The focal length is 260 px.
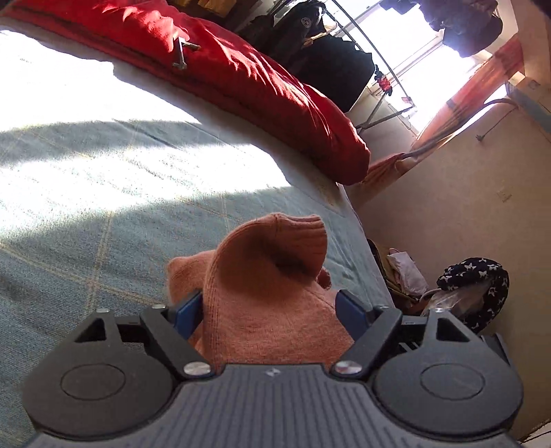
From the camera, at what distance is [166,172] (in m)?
0.33

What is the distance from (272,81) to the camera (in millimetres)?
630

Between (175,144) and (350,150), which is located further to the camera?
(350,150)

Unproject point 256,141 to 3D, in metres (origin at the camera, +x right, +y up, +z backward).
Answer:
(-0.040, 0.228, -0.611)

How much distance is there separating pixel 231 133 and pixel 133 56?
12.34 inches

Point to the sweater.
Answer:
[268, 293]

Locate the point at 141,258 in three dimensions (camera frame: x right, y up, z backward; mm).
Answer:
(-129, -26, -230)

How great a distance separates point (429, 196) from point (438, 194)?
2.91 inches

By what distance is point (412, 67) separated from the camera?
2.08 m

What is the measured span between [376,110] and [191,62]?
2244 millimetres

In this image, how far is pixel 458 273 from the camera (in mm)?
944

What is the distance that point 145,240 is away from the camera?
0.807 feet

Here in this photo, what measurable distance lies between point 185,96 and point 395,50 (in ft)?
8.96

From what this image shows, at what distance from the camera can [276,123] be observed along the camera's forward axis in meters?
0.70

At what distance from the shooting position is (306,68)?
182.5 cm

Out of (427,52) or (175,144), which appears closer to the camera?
(175,144)

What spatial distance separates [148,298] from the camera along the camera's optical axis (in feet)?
0.69

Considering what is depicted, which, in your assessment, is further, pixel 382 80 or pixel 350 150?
pixel 382 80
